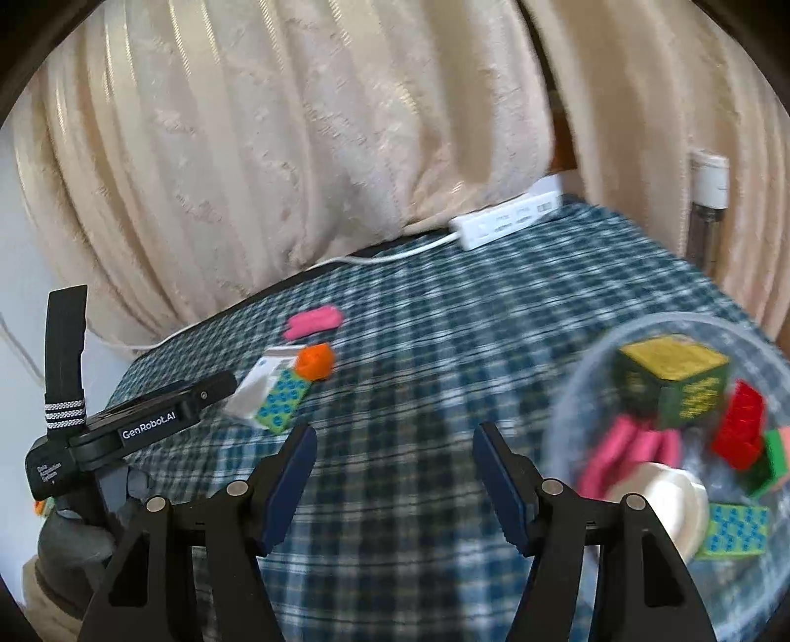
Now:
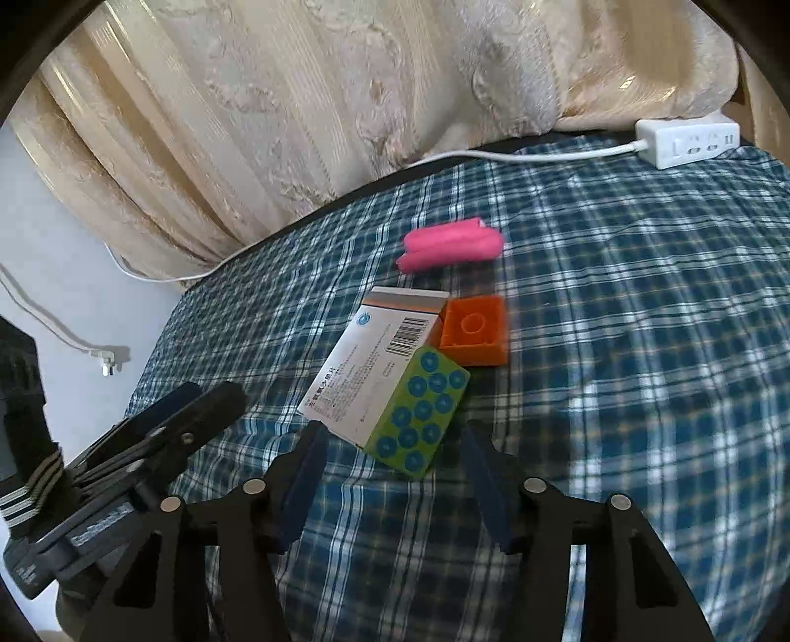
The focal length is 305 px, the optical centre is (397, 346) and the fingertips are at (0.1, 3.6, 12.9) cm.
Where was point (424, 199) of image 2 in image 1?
[310, 294]
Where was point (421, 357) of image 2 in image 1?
[283, 373]
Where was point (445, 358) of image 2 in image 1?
[295, 374]
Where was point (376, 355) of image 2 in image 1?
[265, 378]
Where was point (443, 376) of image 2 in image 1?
[294, 381]
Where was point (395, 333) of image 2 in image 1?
[276, 367]
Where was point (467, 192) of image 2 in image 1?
[336, 288]
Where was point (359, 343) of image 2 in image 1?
[258, 374]
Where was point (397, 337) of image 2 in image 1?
[276, 368]
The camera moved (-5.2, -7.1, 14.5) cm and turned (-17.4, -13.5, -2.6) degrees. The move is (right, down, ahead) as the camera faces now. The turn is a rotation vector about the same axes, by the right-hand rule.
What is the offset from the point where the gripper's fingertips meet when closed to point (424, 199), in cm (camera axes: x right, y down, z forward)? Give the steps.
In image 1: (310, 294)
Lens distortion: too large to triangulate
Estimated depth ≈ 29.7 cm
Right of the camera ≈ 2.9 cm
Down from the camera ≈ -15.8 cm
From the fingertips = (right, down, depth) - fingertips = (2.9, -15.8, 29.7) - (0.1, 3.6, 12.9) = (2.8, -19.4, 16.8) cm
Would the fingertips close on that exact spot? no
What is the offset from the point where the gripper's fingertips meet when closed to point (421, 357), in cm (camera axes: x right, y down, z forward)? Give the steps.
In image 1: (283, 373)
Lens distortion: small
With the camera's turn undone = (283, 373) rotated by (17.4, 13.5, 2.6) degrees = (360, 277)
Parallax in y = 277 - 357 = -80 px
Pixels from centre = 277 - 346 = -69 px
Depth = (focal length * move down - pixels from centre * move ahead) / parallax = (305 * (-7.1) - (-69) * 14.5) / (-80) = (-2165.5 - (-1000.5)) / (-80) = -1165 / (-80) = 14.6 cm
Right of the camera = (x - centre x) * depth / focal length = (421 - 397) * 14.6 / 305 = 1.1 cm
Down from the camera = (y - centre y) * depth / focal length = (357 - 346) * 14.6 / 305 = 0.5 cm
From the fingertips = (right, down, depth) - fingertips = (1.1, 0.5, 14.6) - (0.1, 3.6, 12.9) = (1.0, -3.1, 1.7) cm
Would the fingertips close on that exact spot? no
